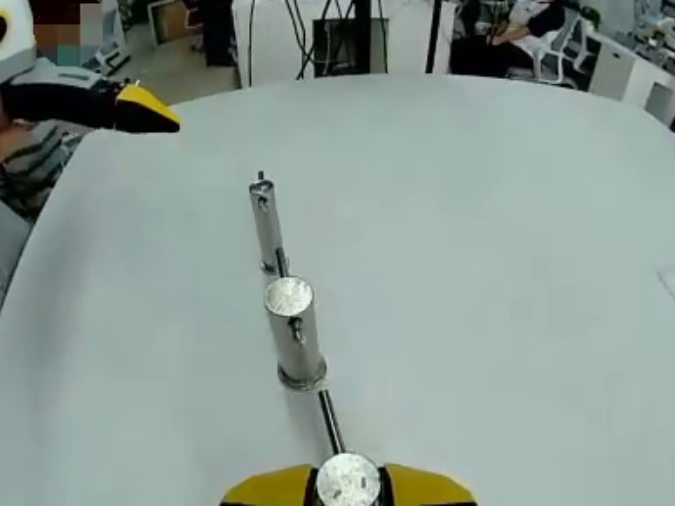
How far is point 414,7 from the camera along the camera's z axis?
1633 mm

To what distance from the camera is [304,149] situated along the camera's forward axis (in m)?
0.35

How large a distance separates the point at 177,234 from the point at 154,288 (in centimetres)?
5.3

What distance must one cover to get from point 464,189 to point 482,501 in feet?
0.80

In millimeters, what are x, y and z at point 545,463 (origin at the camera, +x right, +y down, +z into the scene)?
(108, 103, 144)

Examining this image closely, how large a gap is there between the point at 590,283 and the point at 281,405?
0.767 ft

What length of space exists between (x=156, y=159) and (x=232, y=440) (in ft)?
1.00

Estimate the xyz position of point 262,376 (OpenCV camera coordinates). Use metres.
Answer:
(-0.039, 0.064, 0.183)

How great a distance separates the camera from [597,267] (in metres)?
0.24

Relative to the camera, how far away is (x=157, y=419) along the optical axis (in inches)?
6.38

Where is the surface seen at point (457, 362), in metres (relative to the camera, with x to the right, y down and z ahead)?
(0.066, 0.058, 0.188)

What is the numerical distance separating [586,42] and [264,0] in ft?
9.06

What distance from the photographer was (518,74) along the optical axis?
6.122 feet

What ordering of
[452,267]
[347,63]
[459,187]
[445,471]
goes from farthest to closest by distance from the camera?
[347,63], [459,187], [452,267], [445,471]

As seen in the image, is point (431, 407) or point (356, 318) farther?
point (356, 318)

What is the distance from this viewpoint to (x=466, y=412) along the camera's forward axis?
16.7 centimetres

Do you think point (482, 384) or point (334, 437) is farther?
point (482, 384)

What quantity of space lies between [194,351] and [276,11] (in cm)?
194.3

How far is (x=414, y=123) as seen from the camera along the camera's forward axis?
1.290 ft

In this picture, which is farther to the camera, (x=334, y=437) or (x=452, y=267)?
(x=452, y=267)

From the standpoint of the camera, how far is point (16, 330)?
198 mm

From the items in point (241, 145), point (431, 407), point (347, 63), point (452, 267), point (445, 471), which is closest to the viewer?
point (445, 471)

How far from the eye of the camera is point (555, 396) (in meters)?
0.17
